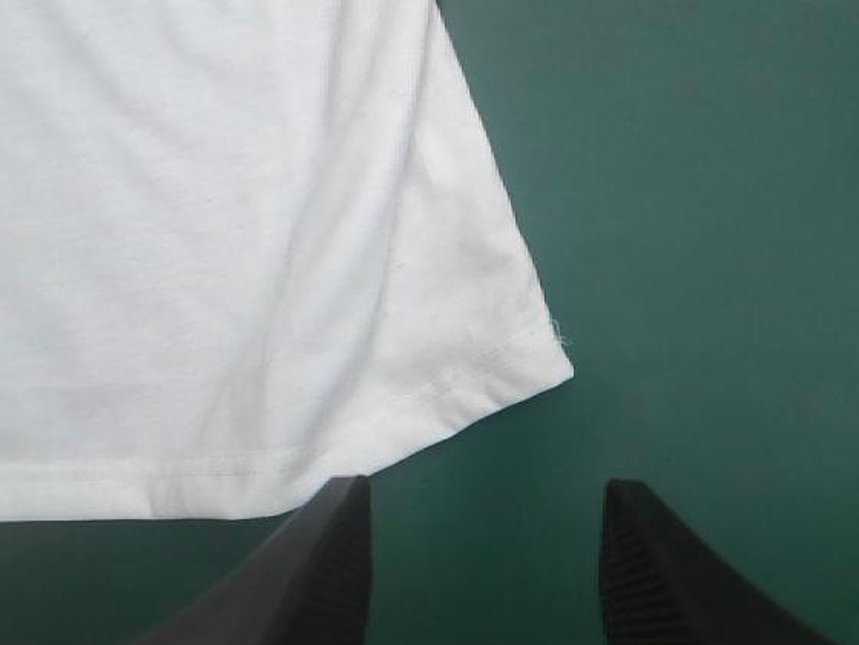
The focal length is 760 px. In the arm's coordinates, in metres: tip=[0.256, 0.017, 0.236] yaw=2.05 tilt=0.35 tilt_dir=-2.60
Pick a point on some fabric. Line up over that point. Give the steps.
Fabric: pixel (261, 277)
Spot straight below the gripper: (487, 418)
Offset right in the image ≈ -0.081 m
Offset up in the image ≈ 0.048 m
Image right, in the arm's axes = (cos(yaw), sin(yaw)) = (cos(2.05), sin(2.05)) = (-0.461, 0.887)
Image up, in the arm's axes = (-sin(yaw), cos(yaw)) = (-0.887, -0.461)
Move = offset right · image right + offset up · image up = -0.081 · (-0.461, 0.887) + 0.048 · (-0.887, -0.461) = (-0.005, -0.094) m
Target = tip + move = (0.256, 0.017) + (-0.005, -0.094) = (0.251, -0.077) m
Length of the move = √((-0.005)² + (-0.094)²) = 0.094 m
Already lined up (within 0.02 m)? 0.094 ≥ 0.02, so no
